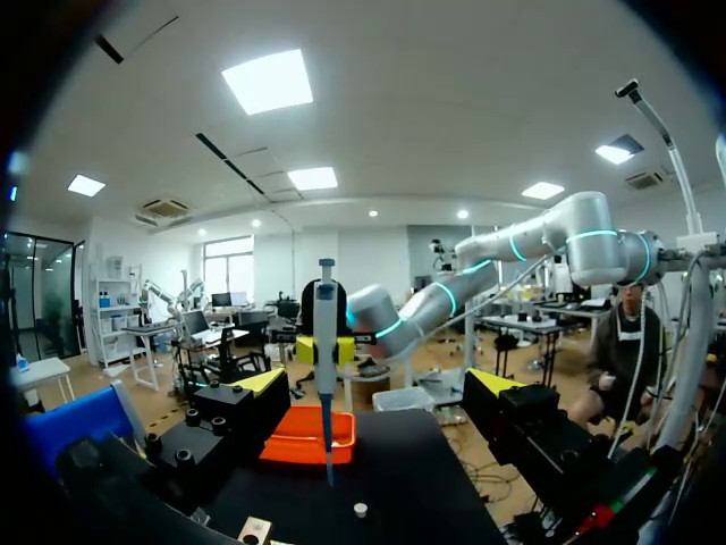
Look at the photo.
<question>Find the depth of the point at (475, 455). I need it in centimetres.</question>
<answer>119.0 cm.</answer>
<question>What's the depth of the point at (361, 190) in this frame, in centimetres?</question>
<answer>358.4 cm.</answer>
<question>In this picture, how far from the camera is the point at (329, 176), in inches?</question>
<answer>114.0 in.</answer>
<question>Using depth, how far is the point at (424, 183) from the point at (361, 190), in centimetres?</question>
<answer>99.2 cm.</answer>
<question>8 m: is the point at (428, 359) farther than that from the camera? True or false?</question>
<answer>False.</answer>
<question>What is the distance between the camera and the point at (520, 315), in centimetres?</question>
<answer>212.7 cm.</answer>
